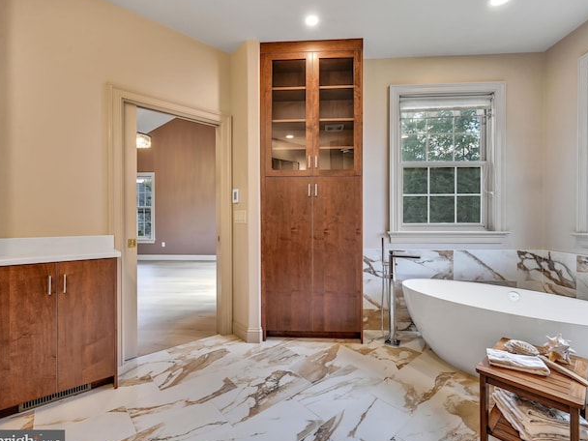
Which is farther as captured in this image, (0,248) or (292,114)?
(292,114)

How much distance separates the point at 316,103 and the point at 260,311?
1.97 meters

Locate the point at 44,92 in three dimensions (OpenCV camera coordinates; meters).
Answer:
(-1.62, -0.83, 1.90)

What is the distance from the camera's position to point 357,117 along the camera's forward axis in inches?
102

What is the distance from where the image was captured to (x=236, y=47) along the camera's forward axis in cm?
273

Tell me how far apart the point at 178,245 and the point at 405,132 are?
6.25 m

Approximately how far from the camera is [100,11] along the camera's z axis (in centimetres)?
212

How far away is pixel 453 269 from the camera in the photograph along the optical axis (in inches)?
110

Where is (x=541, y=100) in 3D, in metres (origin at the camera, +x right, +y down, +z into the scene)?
(2.38, -1.16, 2.73)

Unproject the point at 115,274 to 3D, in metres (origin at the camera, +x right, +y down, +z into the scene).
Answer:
(-1.18, 0.36, 1.93)

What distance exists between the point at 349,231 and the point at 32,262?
7.22 ft

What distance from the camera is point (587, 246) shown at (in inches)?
91.0

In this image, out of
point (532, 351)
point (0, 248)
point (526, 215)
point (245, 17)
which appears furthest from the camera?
point (526, 215)

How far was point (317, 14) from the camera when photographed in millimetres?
2260

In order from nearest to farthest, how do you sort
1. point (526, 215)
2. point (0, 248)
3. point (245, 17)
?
point (0, 248) < point (245, 17) < point (526, 215)

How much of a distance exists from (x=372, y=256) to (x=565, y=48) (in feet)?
8.19

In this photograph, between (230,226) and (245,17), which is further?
(230,226)

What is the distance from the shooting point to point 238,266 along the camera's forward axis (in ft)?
9.03

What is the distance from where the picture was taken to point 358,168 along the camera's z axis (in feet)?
8.49

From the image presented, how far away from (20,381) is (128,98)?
1.94 m

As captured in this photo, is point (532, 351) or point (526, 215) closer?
point (532, 351)

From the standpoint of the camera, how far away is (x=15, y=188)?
1.81 metres

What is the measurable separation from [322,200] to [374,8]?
5.04 ft
